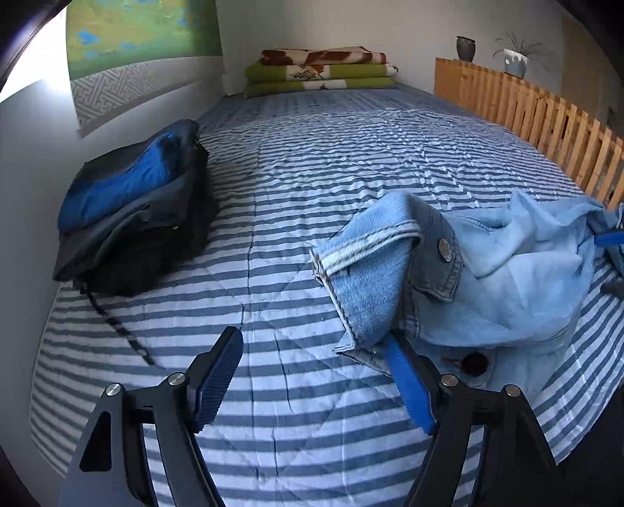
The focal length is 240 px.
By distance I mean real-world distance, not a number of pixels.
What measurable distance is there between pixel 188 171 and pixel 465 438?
1.105 ft

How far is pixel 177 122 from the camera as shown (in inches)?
12.68

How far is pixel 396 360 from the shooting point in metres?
0.096

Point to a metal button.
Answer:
(444,249)

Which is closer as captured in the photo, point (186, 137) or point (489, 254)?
point (489, 254)

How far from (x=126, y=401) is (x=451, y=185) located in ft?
1.452

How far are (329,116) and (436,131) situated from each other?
0.314 meters

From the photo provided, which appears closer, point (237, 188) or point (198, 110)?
point (237, 188)

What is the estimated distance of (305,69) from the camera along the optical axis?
1.001 m

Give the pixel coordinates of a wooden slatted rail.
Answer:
(546,121)

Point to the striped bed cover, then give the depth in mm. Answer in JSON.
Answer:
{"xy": [312, 187], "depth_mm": 347}

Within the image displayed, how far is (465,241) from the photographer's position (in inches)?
8.58

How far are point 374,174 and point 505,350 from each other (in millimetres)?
307

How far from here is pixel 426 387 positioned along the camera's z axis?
6.9cm

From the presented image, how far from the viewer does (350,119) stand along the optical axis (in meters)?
0.589

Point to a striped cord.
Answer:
(121,331)

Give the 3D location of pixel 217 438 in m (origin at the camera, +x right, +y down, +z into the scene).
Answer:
(-0.075, 0.139, 0.145)

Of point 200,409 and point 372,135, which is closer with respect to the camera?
point 200,409

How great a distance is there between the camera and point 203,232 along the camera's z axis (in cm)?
29.2

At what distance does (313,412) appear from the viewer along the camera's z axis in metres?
0.160

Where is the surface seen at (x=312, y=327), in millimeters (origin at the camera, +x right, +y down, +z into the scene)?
(1, 54, 207)
